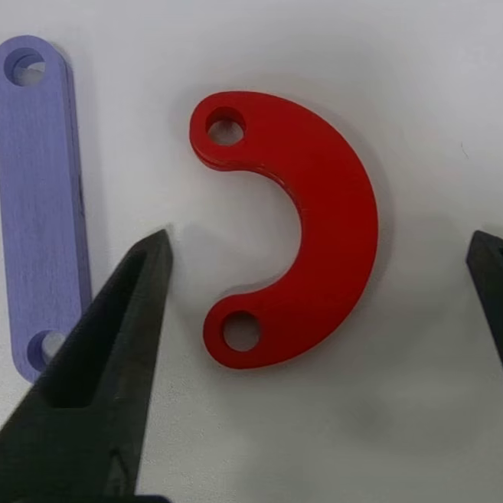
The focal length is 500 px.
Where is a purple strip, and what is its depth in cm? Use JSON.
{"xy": [40, 200], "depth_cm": 11.9}
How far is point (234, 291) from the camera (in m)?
0.127
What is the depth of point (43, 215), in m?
0.119
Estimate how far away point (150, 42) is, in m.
0.134
